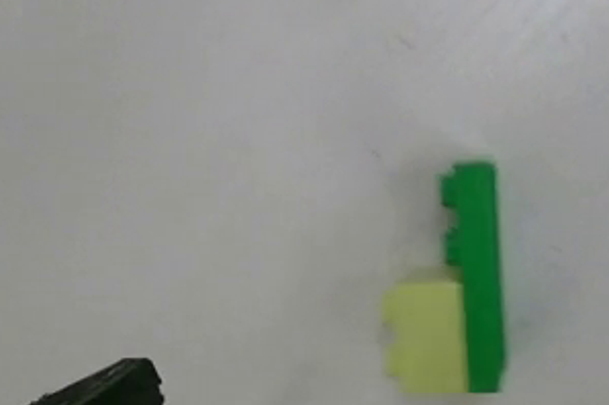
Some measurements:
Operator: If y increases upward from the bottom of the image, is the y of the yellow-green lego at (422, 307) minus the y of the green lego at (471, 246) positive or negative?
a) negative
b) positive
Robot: a)
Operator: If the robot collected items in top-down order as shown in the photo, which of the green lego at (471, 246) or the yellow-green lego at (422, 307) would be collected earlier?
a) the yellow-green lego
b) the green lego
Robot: b)
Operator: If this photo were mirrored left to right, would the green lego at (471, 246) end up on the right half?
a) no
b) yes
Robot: a)
